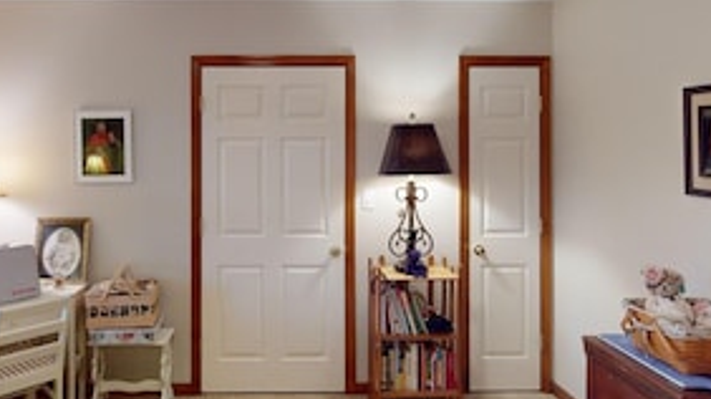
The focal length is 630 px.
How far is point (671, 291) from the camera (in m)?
2.529
